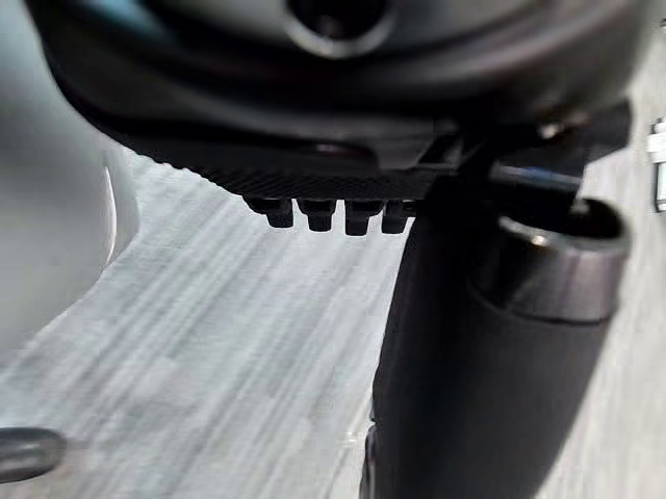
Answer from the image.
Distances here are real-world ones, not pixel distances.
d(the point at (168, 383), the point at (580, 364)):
60.9cm
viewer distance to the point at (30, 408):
42.3cm
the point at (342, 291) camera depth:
75.0cm
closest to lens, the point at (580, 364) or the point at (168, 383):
the point at (580, 364)
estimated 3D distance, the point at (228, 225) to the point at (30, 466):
45.9cm
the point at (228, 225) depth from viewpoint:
60.7cm
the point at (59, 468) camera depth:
43.4cm
